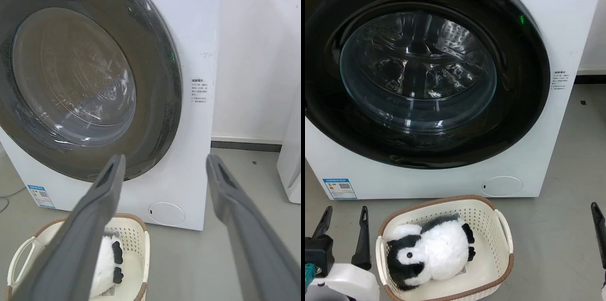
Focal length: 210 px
Relative to the camera, the door at <159, 83> sits at a depth of 36.7 cm.
Weighing pixel <24, 222> against pixel <120, 132> for camera distance, the nearer is pixel <120, 132>.
The z-distance from the camera to pixel <86, 94> is 51.2 cm.
Between pixel <244, 268> and pixel <241, 124>, the one that comes first in depth is pixel <244, 268>.
Pixel <24, 222> lies at a distance from the door at <159, 83> of about 72.7 cm.
From where the picture was taken, pixel <257, 259> is about 5.9 cm away.
The picture puts pixel <191, 269> at a depth of 56.5 cm.
